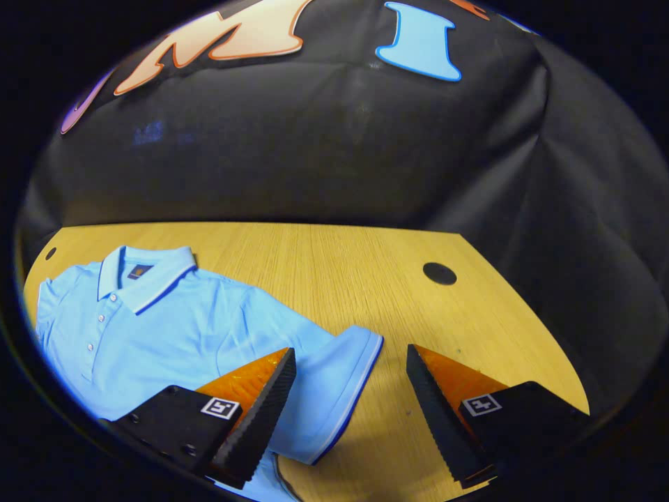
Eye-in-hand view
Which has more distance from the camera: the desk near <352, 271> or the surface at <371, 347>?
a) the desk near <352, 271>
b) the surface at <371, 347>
a)

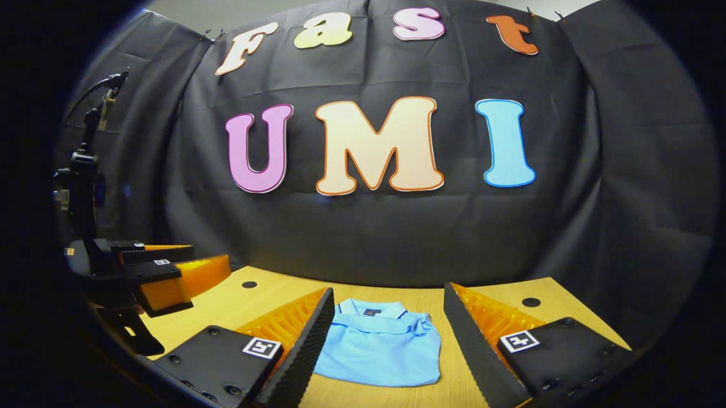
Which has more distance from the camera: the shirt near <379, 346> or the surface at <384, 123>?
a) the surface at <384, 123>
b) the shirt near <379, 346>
a)

